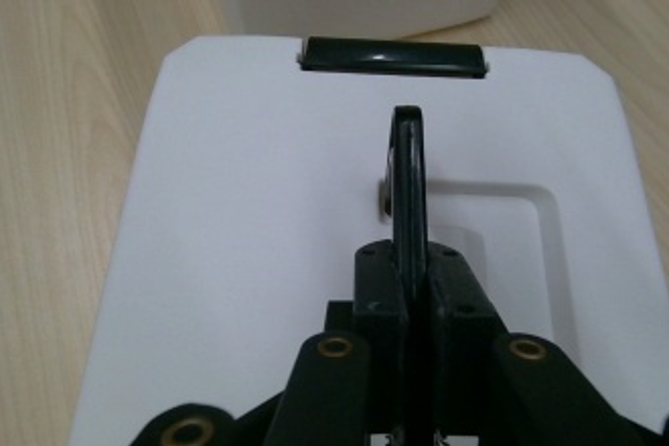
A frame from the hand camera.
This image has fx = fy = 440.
the black latch width (real):
1.3 centimeters
the black latch overall length:
6.9 centimeters
sensor-to-black latch distance:
16.3 centimeters
